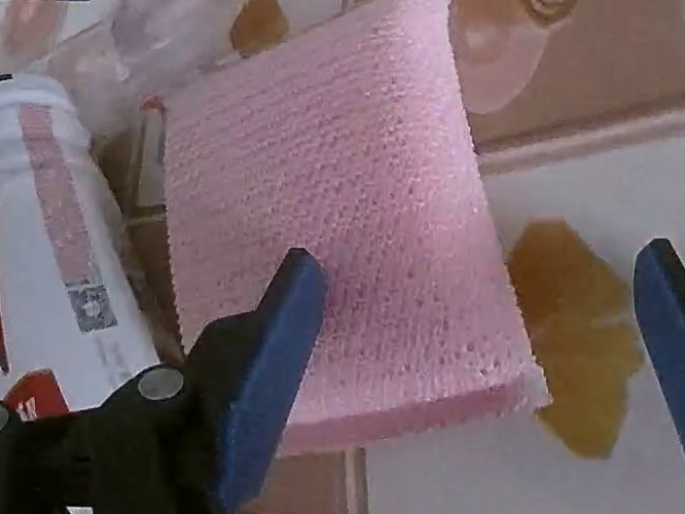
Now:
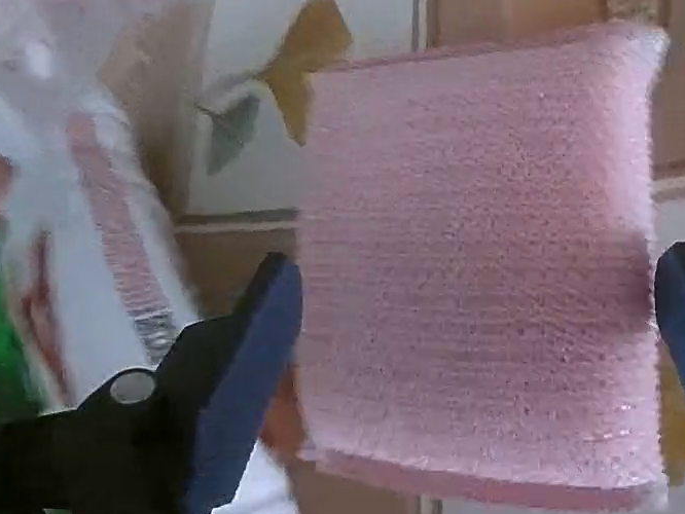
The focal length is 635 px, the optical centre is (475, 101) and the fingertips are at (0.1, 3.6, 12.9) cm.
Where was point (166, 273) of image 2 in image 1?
[104, 250]
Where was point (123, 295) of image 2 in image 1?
[61, 268]
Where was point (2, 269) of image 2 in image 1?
out of view
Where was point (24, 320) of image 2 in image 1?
out of view
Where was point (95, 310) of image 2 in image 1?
[34, 283]
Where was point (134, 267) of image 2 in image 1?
[73, 243]
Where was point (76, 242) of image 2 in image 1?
[21, 220]
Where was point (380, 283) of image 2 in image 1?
[258, 241]
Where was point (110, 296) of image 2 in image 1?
[49, 269]
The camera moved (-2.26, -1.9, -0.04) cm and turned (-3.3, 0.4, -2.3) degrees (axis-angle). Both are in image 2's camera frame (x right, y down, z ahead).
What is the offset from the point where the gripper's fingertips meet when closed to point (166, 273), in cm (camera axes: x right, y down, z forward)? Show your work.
Match in image 1: (104, 250)
Lens distortion: large, but it mostly cancels out here
With the camera's turn undone = (104, 250) rotated by (3.3, -0.4, 2.3) degrees = (97, 198)
Parallax in y = 198 - 273 = -75 px
Pixels from centre = 198 - 101 = 97 px
Depth = (focal length * move down - pixels from centre * move ahead) / parallax = (635 * (-1.9) - 97 * (-0.04)) / (-75) = (-1206.5 - (-3.88)) / (-75) = -1202.62 / (-75) = 16.0 cm
Right of the camera ~ -8.7 cm
Down from the camera ~ 4.9 cm
From the fingertips = (right, down, depth) - fingertips = (-8.7, 4.9, 16.0) - (0.1, 3.6, 12.9) = (-8.8, 1.3, 3.1) cm
Between the fingers? no
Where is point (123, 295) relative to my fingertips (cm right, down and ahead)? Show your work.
Match in image 1: (61, 268)
Lens distortion: large, but it mostly cancels out here
With the camera's turn undone = (61, 268) rotated by (3.3, -0.4, 2.3) degrees = (54, 214)
Parallax in y = 214 - 295 = -81 px
Pixels from centre = 214 - 101 = 113 px
Depth = (focal length * move down - pixels from centre * move ahead) / parallax = (635 * (-1.9) - 113 * (-0.04)) / (-81) = (-1206.5 - (-4.52)) / (-81) = -1201.98 / (-81) = 14.8 cm
Right of the camera ~ -9.5 cm
Down from the camera ~ 5.3 cm
From the fingertips = (right, down, depth) - fingertips = (-9.5, 5.3, 14.8) - (0.1, 3.6, 12.9) = (-9.6, 1.7, 1.9) cm
Between the fingers? no
